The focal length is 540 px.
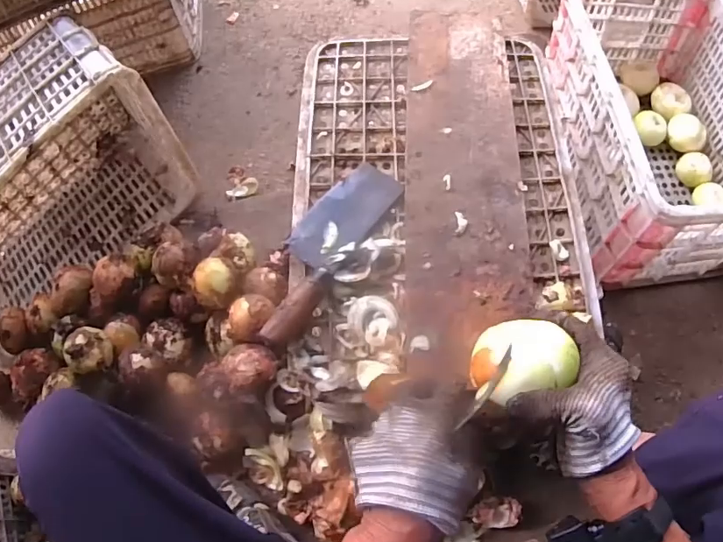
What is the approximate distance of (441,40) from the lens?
692mm

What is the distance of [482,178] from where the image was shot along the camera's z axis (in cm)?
61.9

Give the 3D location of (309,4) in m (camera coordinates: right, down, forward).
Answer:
(-0.135, -0.617, 1.153)

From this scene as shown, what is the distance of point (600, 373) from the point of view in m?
0.374

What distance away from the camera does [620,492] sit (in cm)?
35.4

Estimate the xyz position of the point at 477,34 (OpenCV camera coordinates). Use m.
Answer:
(0.164, -0.342, 0.717)

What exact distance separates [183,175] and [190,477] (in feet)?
2.167

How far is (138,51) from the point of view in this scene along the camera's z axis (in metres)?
1.062

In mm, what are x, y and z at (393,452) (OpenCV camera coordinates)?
(20, 125, 358)

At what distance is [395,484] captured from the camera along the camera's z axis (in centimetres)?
34.9

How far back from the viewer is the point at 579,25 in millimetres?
762

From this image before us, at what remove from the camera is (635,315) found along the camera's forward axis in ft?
2.835

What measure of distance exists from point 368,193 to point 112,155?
666 mm

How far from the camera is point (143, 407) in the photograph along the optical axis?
2.603ft
